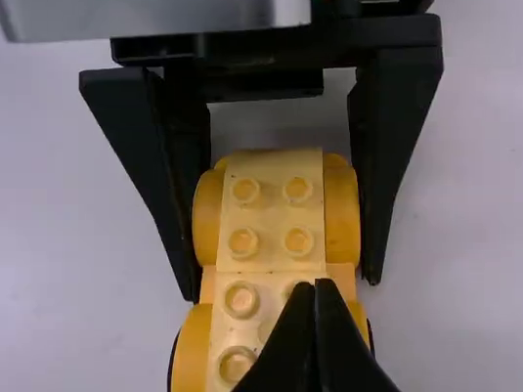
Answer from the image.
**Question:** Under 0.02 meters from my fingertips to the curved yellow block seen at (x=190, y=370)? (yes/no)
**Answer:** no

